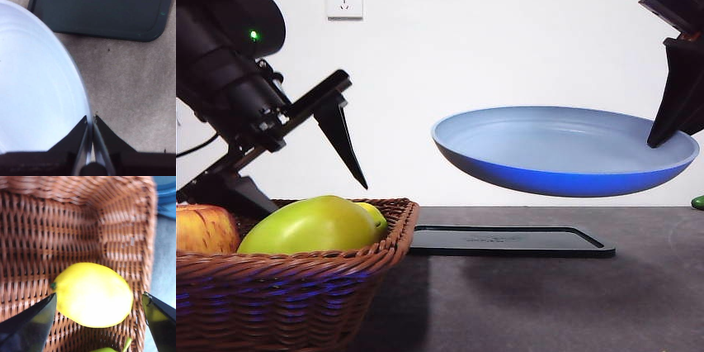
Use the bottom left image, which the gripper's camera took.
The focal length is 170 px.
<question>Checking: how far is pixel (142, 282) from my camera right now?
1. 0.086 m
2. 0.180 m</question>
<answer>2. 0.180 m</answer>
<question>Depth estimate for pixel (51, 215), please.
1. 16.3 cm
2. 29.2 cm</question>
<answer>1. 16.3 cm</answer>
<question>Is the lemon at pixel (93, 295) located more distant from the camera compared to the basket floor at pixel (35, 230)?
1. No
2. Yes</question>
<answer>1. No</answer>
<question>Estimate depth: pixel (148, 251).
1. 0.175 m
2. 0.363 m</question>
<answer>1. 0.175 m</answer>
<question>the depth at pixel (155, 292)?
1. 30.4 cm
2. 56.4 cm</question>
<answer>1. 30.4 cm</answer>
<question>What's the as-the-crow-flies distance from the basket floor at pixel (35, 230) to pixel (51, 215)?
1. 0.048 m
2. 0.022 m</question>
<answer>2. 0.022 m</answer>
